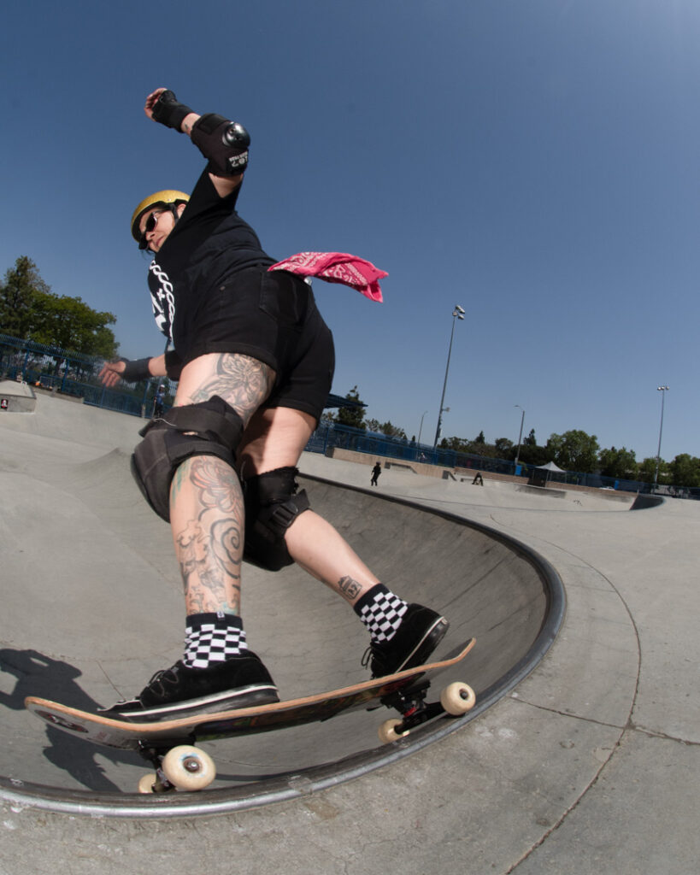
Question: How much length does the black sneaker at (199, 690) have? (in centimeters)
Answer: It's about 29.2 centimetres long.

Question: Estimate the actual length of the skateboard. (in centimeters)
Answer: It's 74.3 centimetres long.

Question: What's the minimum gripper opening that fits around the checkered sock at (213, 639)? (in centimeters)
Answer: 9.0 centimetres, roughly.

